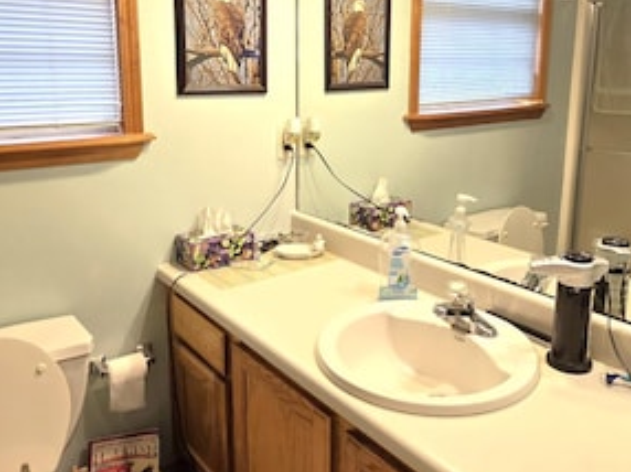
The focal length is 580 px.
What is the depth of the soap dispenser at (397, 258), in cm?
160.1
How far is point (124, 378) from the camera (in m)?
1.771
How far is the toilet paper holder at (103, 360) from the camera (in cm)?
183.4
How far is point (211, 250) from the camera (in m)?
1.907
